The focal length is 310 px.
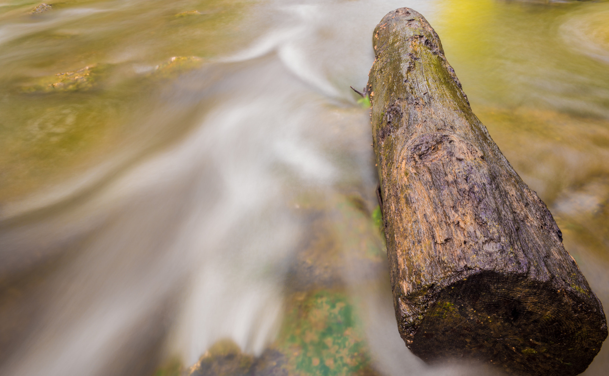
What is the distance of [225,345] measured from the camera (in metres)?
2.15

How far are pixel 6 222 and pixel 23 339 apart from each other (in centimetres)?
133

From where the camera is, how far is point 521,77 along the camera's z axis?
14.8 feet

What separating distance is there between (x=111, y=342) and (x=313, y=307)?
1.48 metres

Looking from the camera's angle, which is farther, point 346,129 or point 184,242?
point 346,129

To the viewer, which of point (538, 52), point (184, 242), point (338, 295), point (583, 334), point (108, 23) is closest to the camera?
point (583, 334)

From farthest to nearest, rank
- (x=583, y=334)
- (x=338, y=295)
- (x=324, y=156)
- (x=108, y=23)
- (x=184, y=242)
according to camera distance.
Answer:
(x=108, y=23), (x=324, y=156), (x=184, y=242), (x=338, y=295), (x=583, y=334)

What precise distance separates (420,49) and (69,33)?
7.23m

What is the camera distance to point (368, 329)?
2172 mm

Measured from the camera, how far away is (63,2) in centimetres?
861

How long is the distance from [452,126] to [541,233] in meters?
0.94

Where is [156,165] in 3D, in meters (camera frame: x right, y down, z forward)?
(-1.72, -0.26, 3.60)

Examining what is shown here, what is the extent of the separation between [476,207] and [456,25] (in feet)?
18.4

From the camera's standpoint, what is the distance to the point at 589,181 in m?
2.97

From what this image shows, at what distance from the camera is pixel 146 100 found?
182 inches

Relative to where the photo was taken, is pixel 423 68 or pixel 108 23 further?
pixel 108 23

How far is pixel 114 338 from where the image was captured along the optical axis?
225 cm

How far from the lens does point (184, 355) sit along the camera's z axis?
213 centimetres

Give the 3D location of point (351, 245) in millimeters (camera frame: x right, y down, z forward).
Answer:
(395, 487, 2623)

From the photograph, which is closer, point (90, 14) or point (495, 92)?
point (495, 92)

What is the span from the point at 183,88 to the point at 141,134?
119cm

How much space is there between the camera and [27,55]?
5617mm

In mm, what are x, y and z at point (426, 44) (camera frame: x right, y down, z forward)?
(1310, -1538, 3312)
